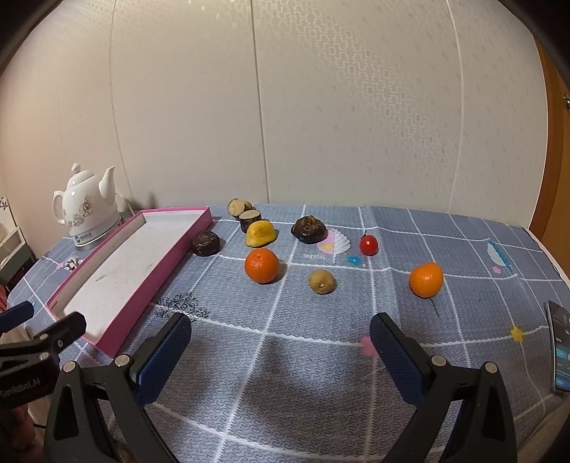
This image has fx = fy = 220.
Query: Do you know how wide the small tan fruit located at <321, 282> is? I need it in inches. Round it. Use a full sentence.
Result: The breadth of the small tan fruit located at <321, 282> is about 1 in.
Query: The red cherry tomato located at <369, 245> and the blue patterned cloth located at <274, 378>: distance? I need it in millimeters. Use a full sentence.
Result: The distance separating the red cherry tomato located at <369, 245> and the blue patterned cloth located at <274, 378> is roughly 203 mm.
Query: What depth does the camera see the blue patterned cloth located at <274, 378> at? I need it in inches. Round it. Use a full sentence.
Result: In camera coordinates, the blue patterned cloth located at <274, 378> has a depth of 6 in.
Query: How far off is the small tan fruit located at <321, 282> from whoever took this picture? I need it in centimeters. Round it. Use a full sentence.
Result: Along the camera's viewing axis, the small tan fruit located at <321, 282> is 22 cm out.
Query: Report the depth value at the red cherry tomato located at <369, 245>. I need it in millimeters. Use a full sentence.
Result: Relative to the camera, the red cherry tomato located at <369, 245> sits at a depth of 275 mm.
